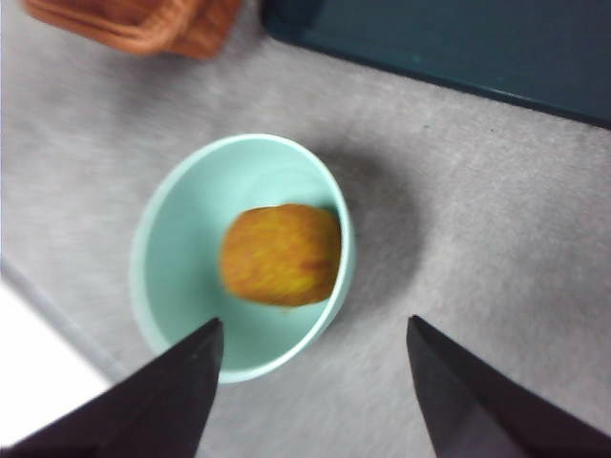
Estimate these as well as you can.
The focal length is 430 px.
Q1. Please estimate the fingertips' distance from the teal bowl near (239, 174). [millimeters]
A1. About 149 mm from the teal bowl near (239, 174).

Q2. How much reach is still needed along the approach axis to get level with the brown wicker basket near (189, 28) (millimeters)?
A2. 205 mm forward.

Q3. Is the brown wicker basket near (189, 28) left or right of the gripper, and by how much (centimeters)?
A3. For the brown wicker basket near (189, 28): 8.1 cm to the left.

